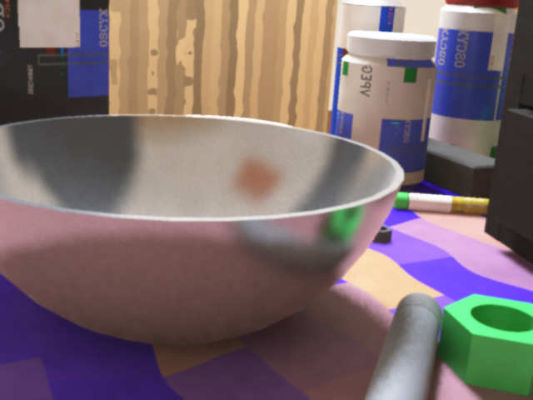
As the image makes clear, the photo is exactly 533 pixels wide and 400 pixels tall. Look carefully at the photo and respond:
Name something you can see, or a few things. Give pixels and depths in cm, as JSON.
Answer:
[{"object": "nut", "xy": [487, 346], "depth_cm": 25.7}]

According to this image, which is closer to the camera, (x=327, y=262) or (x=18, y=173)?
(x=327, y=262)

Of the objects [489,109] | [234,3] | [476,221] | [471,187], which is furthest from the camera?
[234,3]

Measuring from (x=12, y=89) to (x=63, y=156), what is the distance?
0.171 ft

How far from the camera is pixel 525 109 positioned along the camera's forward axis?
0.397 meters

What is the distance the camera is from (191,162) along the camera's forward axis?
38.4 centimetres

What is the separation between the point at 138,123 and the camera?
0.379 m

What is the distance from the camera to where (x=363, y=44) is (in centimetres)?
50.4

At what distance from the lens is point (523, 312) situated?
28.0 centimetres

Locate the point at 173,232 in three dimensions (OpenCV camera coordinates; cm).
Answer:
(-2.8, 1.0, 21.3)

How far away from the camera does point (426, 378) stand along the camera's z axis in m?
0.238

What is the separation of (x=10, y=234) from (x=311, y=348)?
0.123m

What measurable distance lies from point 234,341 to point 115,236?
9.0 centimetres

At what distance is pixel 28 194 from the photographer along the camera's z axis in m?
0.333

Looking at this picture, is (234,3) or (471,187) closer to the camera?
(471,187)

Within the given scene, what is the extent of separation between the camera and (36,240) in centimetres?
22.3

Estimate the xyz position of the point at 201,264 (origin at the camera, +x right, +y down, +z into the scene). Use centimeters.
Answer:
(-2.0, 2.0, 22.1)

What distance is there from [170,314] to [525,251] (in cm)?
24.0
